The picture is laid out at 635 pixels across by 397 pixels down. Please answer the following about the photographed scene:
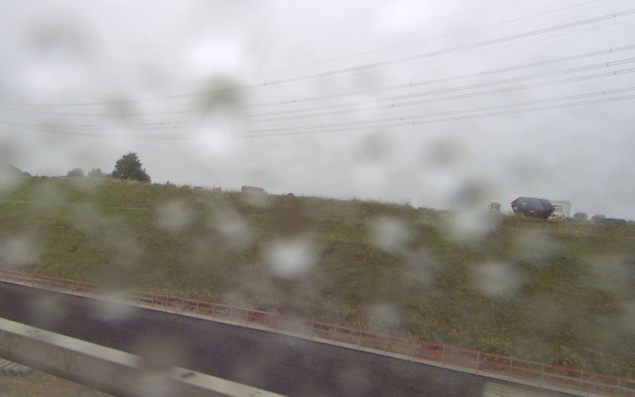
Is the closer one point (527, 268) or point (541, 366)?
point (541, 366)

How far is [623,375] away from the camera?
116ft

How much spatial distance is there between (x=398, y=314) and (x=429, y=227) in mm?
13092

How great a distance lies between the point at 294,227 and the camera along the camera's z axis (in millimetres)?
58844

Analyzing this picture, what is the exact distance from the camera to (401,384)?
37.2m

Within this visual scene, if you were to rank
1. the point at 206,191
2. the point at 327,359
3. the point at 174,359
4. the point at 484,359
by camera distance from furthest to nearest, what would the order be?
1. the point at 206,191
2. the point at 174,359
3. the point at 327,359
4. the point at 484,359

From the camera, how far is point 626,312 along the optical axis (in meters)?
40.3

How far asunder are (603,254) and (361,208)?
24433 mm

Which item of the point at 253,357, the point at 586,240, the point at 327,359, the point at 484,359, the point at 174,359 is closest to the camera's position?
the point at 484,359

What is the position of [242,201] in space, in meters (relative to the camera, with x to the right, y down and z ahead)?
(-9.74, 0.38, 71.93)

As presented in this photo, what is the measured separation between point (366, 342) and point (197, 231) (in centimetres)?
2797

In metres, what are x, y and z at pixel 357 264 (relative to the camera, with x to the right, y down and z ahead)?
(3.42, 5.68, 50.41)

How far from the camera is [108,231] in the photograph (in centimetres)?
6776

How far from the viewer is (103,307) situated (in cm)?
5041

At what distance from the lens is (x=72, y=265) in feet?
200

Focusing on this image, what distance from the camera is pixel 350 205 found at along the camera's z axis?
6464 centimetres

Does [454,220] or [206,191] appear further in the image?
[206,191]

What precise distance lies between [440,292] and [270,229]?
812 inches

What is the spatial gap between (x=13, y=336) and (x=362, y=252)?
38.1 meters

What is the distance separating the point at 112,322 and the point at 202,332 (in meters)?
10.7

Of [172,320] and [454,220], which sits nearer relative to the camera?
[172,320]

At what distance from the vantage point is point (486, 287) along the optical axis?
4451cm

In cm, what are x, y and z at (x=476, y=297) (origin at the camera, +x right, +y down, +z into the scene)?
(1171, 722, 4359)
